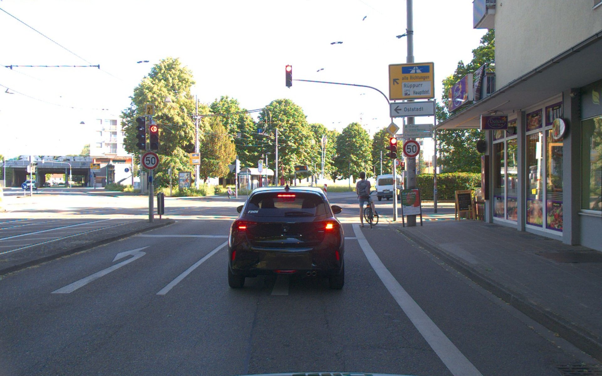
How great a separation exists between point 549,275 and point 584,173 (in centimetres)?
414

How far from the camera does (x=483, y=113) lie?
1454 cm

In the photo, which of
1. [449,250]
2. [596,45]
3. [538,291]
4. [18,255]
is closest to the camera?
[538,291]

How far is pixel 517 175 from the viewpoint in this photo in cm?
1409

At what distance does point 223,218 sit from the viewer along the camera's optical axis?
69.7ft

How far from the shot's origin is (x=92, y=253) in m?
10.7

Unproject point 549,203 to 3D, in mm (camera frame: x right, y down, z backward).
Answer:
(5926, 429, -12302)

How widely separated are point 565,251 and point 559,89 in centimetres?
339

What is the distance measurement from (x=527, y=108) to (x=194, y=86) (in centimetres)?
5303

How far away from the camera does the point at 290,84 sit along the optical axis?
67.5 feet

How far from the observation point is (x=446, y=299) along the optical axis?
678cm

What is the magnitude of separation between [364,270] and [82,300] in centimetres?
460

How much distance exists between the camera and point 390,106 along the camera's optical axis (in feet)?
57.8

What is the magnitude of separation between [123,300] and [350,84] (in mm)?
15656

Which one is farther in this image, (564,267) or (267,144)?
(267,144)

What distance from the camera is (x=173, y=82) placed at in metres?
58.4

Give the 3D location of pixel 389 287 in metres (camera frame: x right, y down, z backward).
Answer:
(1.24, 1.45, -7.49)

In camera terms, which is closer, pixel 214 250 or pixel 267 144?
pixel 214 250

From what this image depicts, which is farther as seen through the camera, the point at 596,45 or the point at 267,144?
the point at 267,144

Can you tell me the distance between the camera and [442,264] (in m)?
9.58

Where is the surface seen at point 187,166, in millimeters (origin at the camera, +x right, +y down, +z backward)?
(-14343, -2119, -61259)

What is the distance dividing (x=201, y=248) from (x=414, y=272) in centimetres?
520

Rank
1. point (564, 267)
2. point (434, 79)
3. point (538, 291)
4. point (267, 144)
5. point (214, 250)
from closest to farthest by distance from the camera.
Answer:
1. point (538, 291)
2. point (564, 267)
3. point (214, 250)
4. point (434, 79)
5. point (267, 144)
